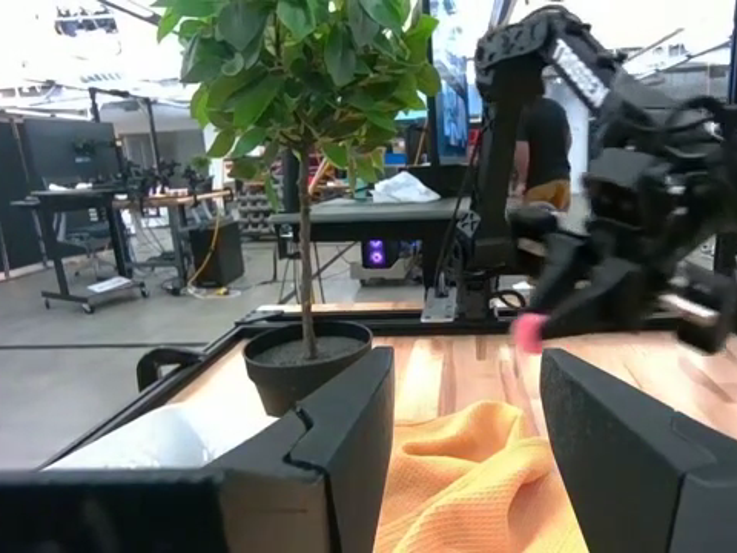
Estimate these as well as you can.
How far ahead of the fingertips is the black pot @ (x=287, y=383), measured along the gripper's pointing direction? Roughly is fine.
0.30 m
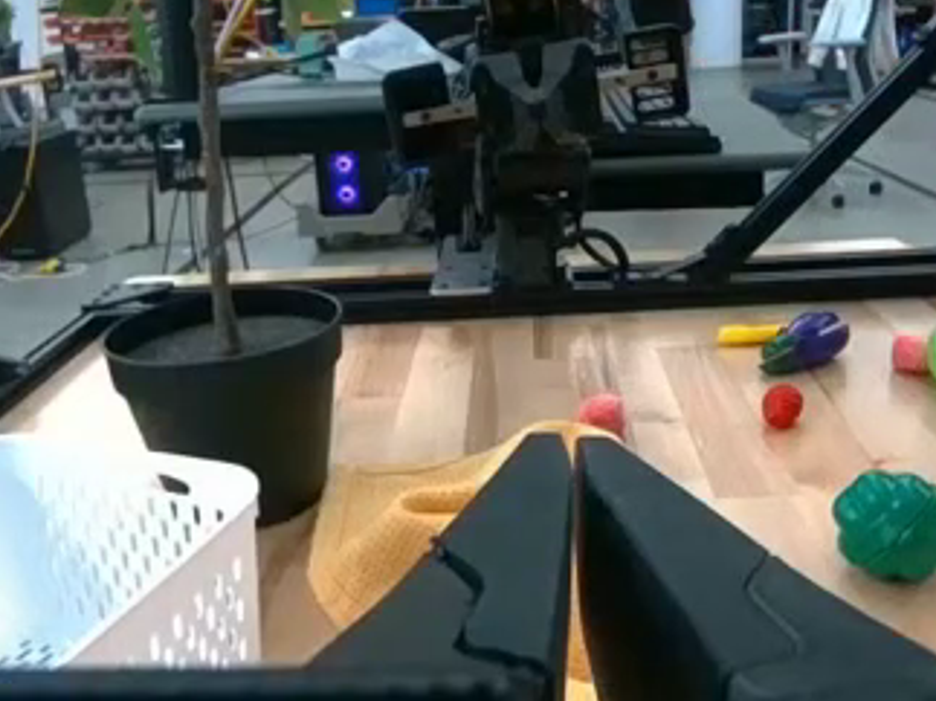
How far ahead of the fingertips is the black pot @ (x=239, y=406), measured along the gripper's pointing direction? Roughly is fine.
0.33 m
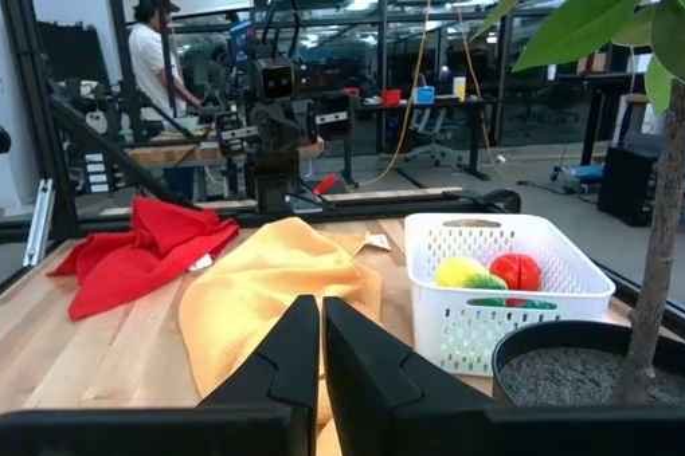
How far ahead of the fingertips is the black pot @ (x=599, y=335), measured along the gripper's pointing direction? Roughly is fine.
0.12 m
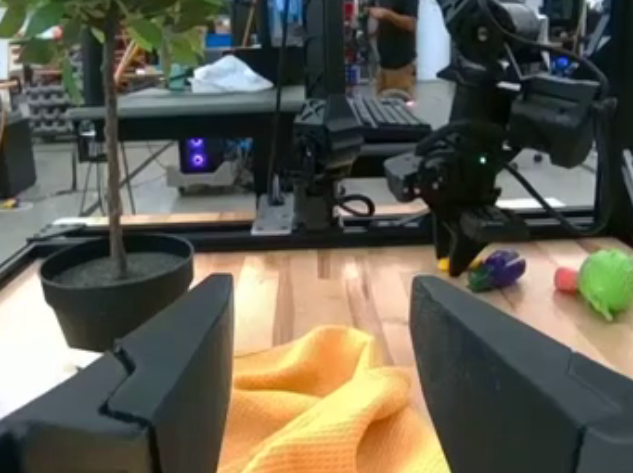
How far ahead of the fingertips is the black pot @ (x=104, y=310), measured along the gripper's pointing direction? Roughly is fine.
0.30 m
